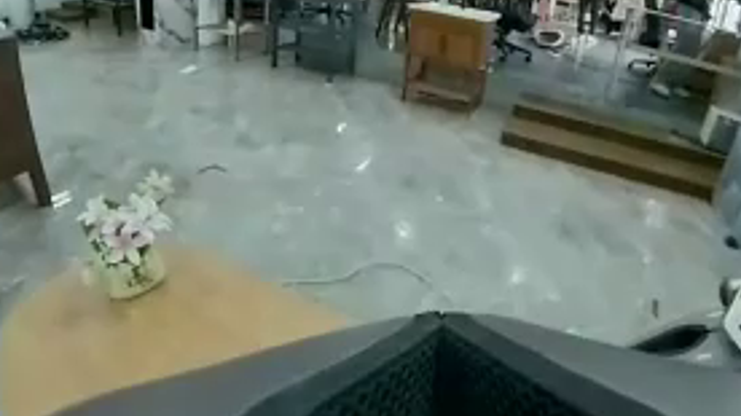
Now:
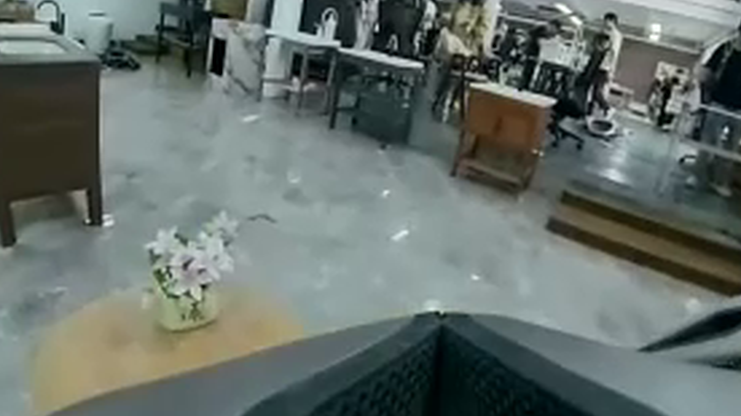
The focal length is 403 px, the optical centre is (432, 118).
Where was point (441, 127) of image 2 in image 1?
[387, 53]
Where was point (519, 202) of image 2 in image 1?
[471, 120]
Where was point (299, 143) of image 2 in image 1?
[243, 87]
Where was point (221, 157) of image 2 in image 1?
[165, 113]
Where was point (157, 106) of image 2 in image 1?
[92, 72]
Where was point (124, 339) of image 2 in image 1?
[77, 316]
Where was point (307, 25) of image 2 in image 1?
out of view
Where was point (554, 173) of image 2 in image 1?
[504, 87]
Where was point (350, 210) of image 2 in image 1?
[302, 148]
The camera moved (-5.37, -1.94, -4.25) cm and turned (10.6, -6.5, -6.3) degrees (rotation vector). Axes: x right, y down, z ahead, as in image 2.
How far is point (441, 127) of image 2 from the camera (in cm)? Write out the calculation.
In image 1: (387, 53)
Lens distortion: small
With the camera's turn undone = (387, 53) rotated by (-10.6, 6.5, 6.3) degrees = (436, 126)
Shift in x = 436 - 441 = -5 px, too small to triangulate
Depth by eye ≈ 449.8 cm
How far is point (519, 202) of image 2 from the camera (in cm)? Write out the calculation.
In image 1: (471, 120)
Lens distortion: small
With the camera's turn undone = (471, 120) rotated by (-10.6, 6.5, 6.3) degrees = (514, 203)
Shift in x = 514 - 519 = -5 px, too small to triangulate
Depth by eye ≈ 300.3 cm
